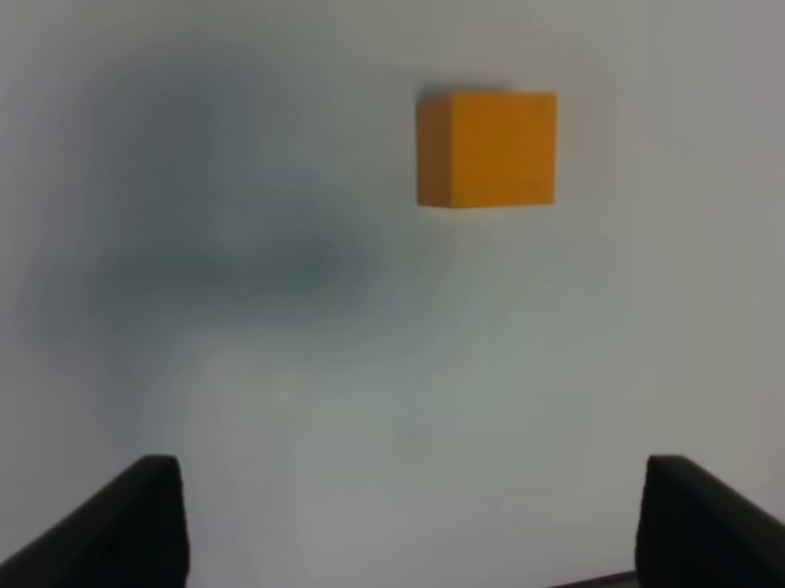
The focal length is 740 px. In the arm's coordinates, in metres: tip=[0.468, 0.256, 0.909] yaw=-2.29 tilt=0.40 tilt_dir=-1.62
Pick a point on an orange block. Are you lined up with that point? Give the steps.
Orange block: at (486, 143)
Spot straight below the gripper: (268, 310)
Offset right in the picture ≈ 0.077 m
Offset up in the picture ≈ 0.061 m
Picture right, in the arm's axes = (cos(yaw), sin(yaw)) = (cos(-2.29), sin(-2.29)) = (-0.659, -0.752)
Picture up, in the arm's axes = (-sin(yaw), cos(yaw)) = (0.752, -0.659)
Move = offset right * picture right + offset up * picture up = 0.077 * (-0.659, -0.752) + 0.061 * (0.752, -0.659) = (-0.005, -0.098) m
New position = tip + move = (0.468, 0.256) + (-0.005, -0.098) = (0.463, 0.158) m
Length of the move = sqrt((-0.005)^2 + (-0.098)^2) = 0.098 m
Lined up (within 0.02 m)? 0.098 >= 0.02, so no
